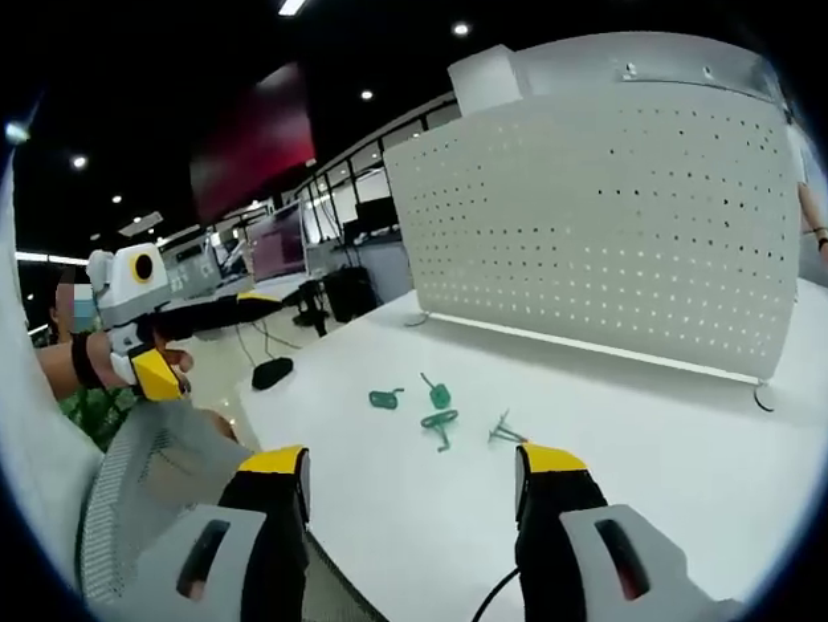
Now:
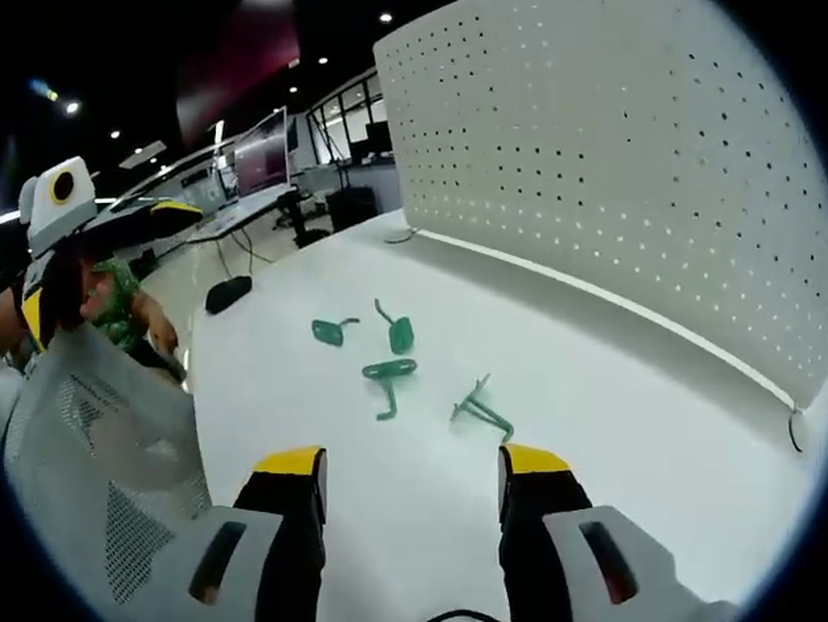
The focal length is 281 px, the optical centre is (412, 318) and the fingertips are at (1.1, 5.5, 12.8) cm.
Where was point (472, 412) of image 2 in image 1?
[502, 437]
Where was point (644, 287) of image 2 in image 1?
[626, 336]
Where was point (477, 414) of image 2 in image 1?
[505, 437]
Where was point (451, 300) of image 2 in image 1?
[470, 367]
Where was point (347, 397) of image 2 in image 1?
[409, 443]
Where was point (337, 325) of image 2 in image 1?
[390, 394]
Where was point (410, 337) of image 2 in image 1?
[447, 397]
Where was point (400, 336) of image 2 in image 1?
[440, 396]
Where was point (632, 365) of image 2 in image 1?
[626, 394]
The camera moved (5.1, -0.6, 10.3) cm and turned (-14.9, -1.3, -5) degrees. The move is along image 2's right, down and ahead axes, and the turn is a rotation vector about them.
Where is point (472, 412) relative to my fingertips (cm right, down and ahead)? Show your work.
Same point in image 1: (502, 437)
Lens distortion: too large to triangulate
Depth by eye ≈ 19.3 cm
Right of the camera ≈ 4.3 cm
Down from the camera ≈ 6.9 cm
From the fingertips = (right, down, depth) − fingertips = (4.3, 6.9, 19.3) − (1.1, 5.5, 12.8) = (3.2, 1.4, 6.5) cm
If I closed now, would that point be between the fingertips? no
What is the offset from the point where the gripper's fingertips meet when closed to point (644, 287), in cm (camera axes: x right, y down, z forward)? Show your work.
Same point in image 1: (626, 336)
Lens distortion: too large to triangulate
Depth by eye ≈ 21.9 cm
Right of the camera ≈ 24.4 cm
Down from the camera ≈ -3.3 cm
From the fingertips = (right, down, depth) − fingertips = (24.4, -3.3, 21.9) − (1.1, 5.5, 12.8) = (23.3, -8.8, 9.1) cm
If I closed now, would that point be between the fingertips? no
